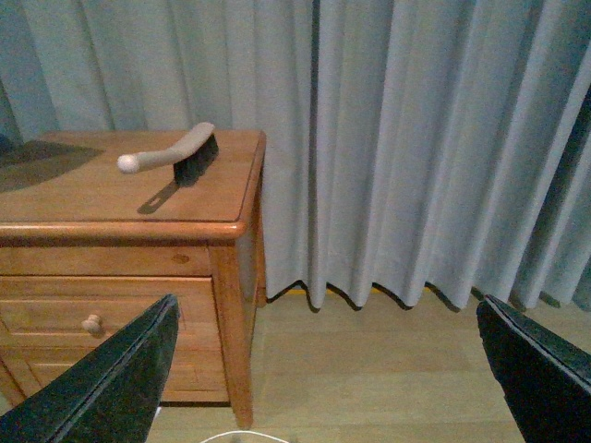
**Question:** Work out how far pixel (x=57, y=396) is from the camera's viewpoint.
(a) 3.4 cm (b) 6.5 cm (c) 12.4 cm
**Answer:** (b) 6.5 cm

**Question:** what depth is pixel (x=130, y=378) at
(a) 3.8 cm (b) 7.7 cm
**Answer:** (b) 7.7 cm

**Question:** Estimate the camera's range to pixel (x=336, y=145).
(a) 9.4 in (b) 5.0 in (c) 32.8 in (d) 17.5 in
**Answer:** (c) 32.8 in

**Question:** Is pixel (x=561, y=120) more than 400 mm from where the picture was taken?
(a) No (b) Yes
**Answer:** (b) Yes

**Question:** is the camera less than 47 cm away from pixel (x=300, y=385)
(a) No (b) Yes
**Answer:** (a) No

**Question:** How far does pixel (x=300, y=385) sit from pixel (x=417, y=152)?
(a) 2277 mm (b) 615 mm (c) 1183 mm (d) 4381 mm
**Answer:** (b) 615 mm

